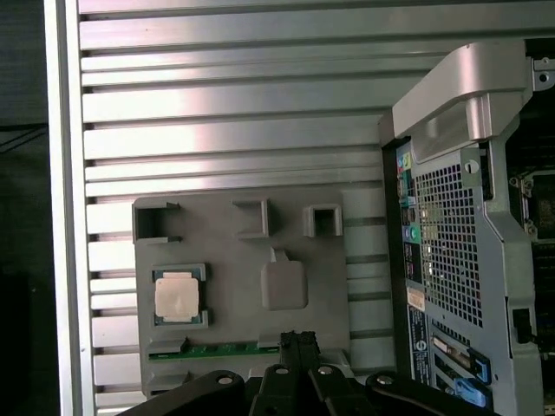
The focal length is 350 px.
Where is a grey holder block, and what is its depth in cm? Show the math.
Position in the image: (323, 220)
Edges: (304, 221), (342, 219)
Size in the image = √((342 - 304)² + (221 - 219)²) = 38 px
True size ≈ 3.6 cm
Distance = focal length × true size / size in the image = 350 × 3.6 / 38 = 33.2 cm
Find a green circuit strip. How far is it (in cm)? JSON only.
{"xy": [241, 348], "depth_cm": 34.0}
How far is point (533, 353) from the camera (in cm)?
19.5
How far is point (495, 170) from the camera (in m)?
0.214
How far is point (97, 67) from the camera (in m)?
0.370
